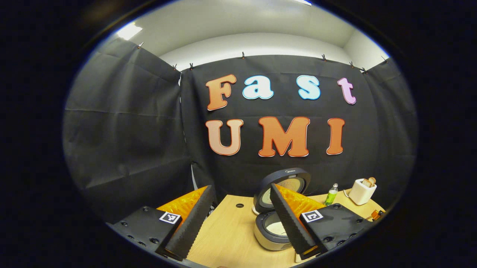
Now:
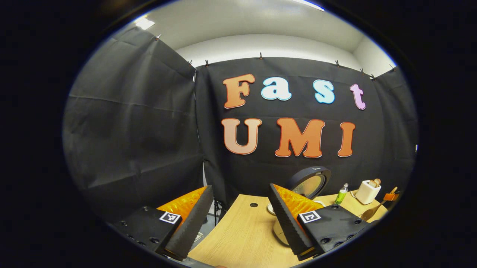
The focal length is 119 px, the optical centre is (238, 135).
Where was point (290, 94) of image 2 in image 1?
[272, 92]
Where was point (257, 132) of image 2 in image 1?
[239, 132]
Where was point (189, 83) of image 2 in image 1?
[174, 87]
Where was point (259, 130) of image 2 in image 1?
[241, 130]
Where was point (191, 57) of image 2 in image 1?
[176, 61]
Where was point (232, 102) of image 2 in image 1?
[214, 104]
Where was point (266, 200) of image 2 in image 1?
[252, 200]
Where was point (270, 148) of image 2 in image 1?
[253, 148]
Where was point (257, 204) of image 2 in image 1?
[243, 205]
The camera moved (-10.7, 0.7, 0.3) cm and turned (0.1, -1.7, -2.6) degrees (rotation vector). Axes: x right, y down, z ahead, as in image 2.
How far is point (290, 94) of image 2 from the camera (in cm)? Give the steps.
Same point in image 1: (272, 92)
Lens distortion: too large to triangulate
Estimated depth ≈ 83.0 cm
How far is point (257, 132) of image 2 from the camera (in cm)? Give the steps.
Same point in image 1: (239, 132)
Lens distortion: small
With the camera's turn undone = (239, 132) rotated by (-0.1, 1.7, 2.6) degrees = (243, 132)
Disparity in x = 243 − 257 = -14 px
Pixels from centre = 243 − 238 = 5 px
Depth = (focal length × move right − pixels from centre × move ahead) ÷ disparity = (119 × (-10.7) − 5 × 0.3) ÷ (-14) = (-1273.3 − 1.5) ÷ (-14) = -1274.8 ÷ (-14) = 91.1 cm
